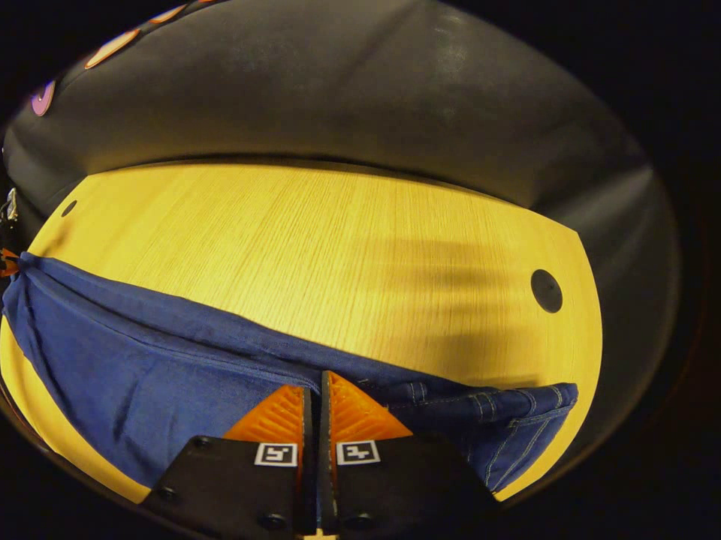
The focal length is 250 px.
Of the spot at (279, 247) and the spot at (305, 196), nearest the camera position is the spot at (279, 247).
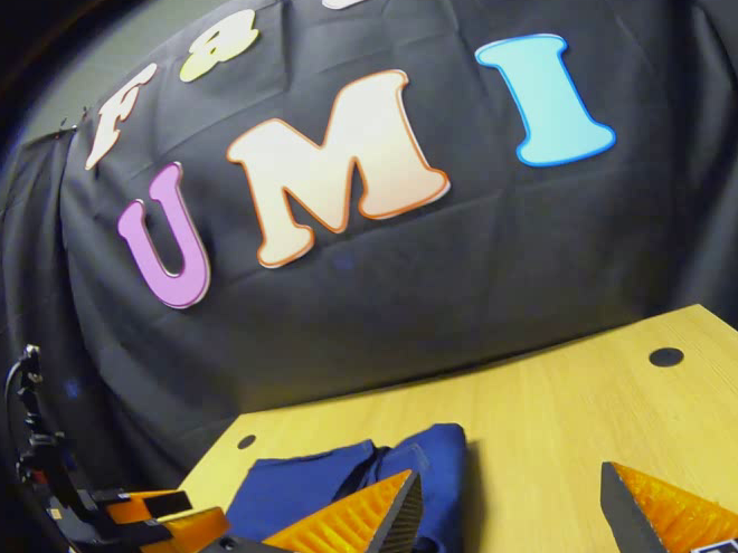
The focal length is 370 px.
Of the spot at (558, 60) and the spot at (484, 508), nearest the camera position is the spot at (484, 508).
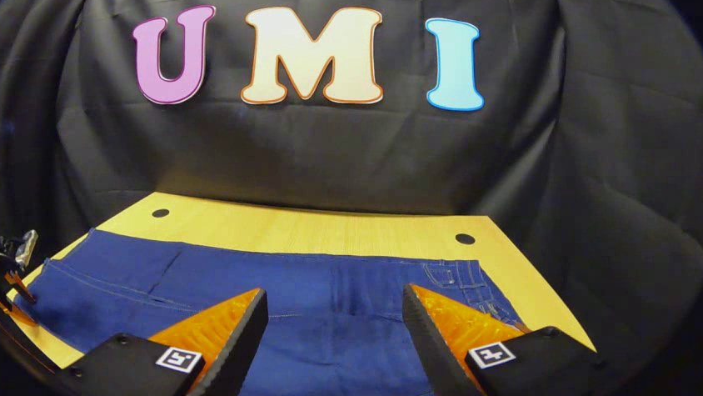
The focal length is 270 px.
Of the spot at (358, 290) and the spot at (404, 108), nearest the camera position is the spot at (358, 290).
